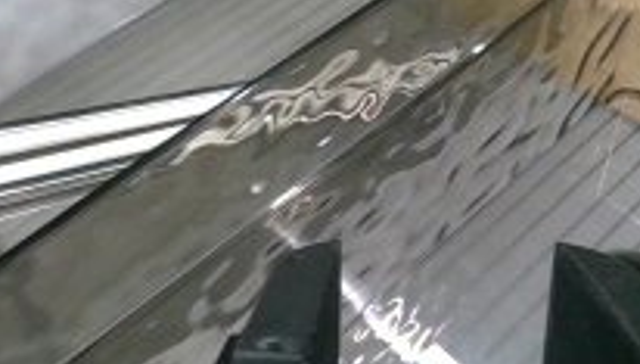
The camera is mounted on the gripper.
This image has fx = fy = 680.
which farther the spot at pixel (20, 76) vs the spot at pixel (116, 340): the spot at pixel (20, 76)
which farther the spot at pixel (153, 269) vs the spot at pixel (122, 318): the spot at pixel (153, 269)
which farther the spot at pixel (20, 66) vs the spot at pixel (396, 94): the spot at pixel (20, 66)
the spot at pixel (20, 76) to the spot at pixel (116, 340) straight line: 19.7 cm
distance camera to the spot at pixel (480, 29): 22.7 cm
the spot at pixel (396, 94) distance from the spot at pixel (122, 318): 11.2 cm
